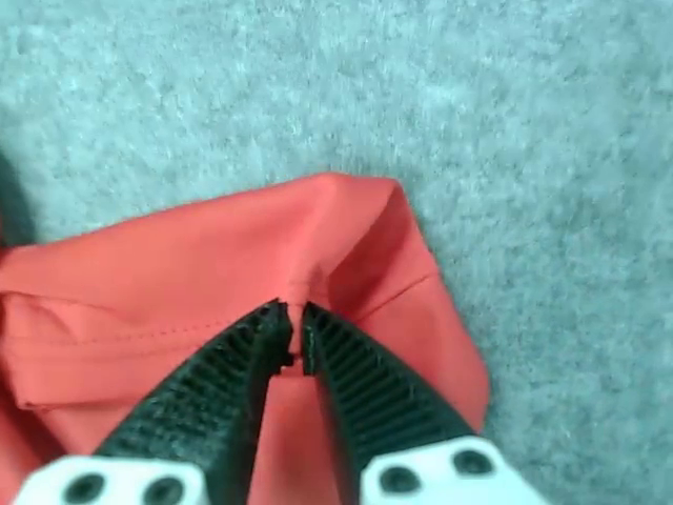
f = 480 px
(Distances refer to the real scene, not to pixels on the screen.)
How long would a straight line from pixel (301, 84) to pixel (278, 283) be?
6.5 centimeters

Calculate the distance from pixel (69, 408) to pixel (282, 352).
6.9 centimeters

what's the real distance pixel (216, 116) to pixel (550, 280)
11.7 centimeters

